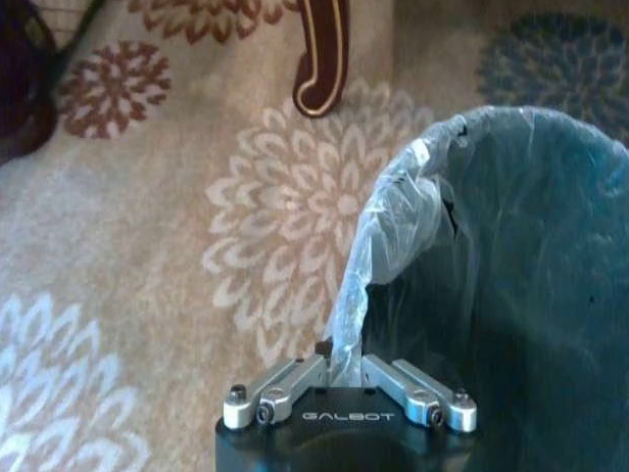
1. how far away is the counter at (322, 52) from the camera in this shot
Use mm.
about 535mm
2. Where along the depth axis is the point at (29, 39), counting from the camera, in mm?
about 576mm
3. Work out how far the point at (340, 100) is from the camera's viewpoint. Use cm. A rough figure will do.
about 63cm
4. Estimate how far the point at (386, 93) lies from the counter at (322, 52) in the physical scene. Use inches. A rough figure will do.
about 6in
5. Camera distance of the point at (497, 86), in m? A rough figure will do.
about 0.62m
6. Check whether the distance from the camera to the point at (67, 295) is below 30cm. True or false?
false
